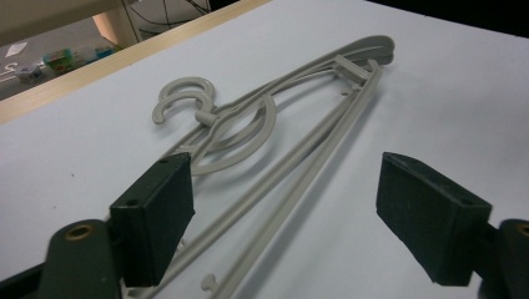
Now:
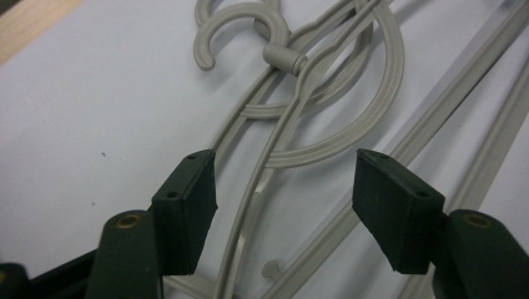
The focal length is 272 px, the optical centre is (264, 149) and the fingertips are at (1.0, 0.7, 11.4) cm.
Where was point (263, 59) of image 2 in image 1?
[196, 119]
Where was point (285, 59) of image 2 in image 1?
[209, 119]
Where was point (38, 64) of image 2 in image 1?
[38, 120]
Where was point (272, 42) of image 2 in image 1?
[202, 110]
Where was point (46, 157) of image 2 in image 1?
[25, 177]
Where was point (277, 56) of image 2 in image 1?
[204, 117]
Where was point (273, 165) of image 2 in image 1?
[196, 172]
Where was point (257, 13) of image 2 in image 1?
[197, 95]
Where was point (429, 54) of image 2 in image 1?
[300, 122]
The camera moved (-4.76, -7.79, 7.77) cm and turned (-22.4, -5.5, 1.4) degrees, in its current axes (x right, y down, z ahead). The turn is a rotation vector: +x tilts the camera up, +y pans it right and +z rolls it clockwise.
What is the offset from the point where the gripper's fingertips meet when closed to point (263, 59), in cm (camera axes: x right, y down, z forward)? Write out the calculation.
Match in image 1: (196, 119)
Lens distortion: small
With the camera's turn undone = (196, 119) rotated by (22.4, 5.5, -1.4) degrees = (214, 4)
Shift in y = 4 - 59 = -55 px
Pixels from centre = 4 - 149 = -145 px
Depth = (focal length × move down - pixels from centre × move ahead) / shift = (272 × (-7.79) - (-145) × 7.77) / (-55) = (-2118.88 - (-1126.65)) / (-55) = -992.23 / (-55) = 18.0 cm
Right of the camera = (x - centre x) × depth / focal length = (263 - 264) × 18.0 / 272 = -0.1 cm
Down from the camera = (y - centre y) × depth / focal length = (59 - 149) × 18.0 / 272 = -6.0 cm
Offset = (right, down, depth) - fingertips = (-0.1, -6.0, 18.0) - (1.0, 0.7, 11.4) = (-1.1, -6.7, 6.6) cm
Between the fingers? no
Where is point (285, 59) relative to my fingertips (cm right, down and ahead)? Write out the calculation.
Match in image 1: (209, 119)
Lens distortion: small
With the camera's turn undone = (209, 119) rotated by (22.4, 5.5, -1.4) degrees = (229, 3)
Shift in x = 229 - 285 = -56 px
Pixels from centre = 229 - 264 = -35 px
Depth = (focal length × move right - pixels from centre × move ahead) / shift = (272 × (-4.76) - (-35) × 7.77) / (-56) = (-1294.72 - (-271.95)) / (-56) = -1022.77 / (-56) = 18.3 cm
Right of the camera = (x - centre x) × depth / focal length = (285 - 264) × 18.3 / 272 = 1.4 cm
Down from the camera = (y - centre y) × depth / focal length = (59 - 149) × 18.3 / 272 = -6.1 cm
Offset = (right, down, depth) - fingertips = (1.4, -6.1, 18.3) - (1.0, 0.7, 11.4) = (0.4, -6.8, 6.9) cm
Between the fingers? no
